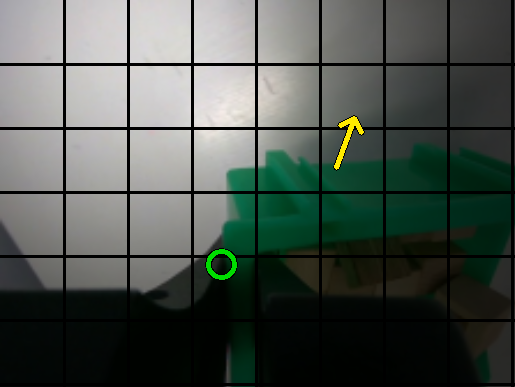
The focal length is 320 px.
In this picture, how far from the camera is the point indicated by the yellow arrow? 27.4 cm
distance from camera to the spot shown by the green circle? 9.9 cm
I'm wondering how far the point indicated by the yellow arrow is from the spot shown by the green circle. 21.9 cm
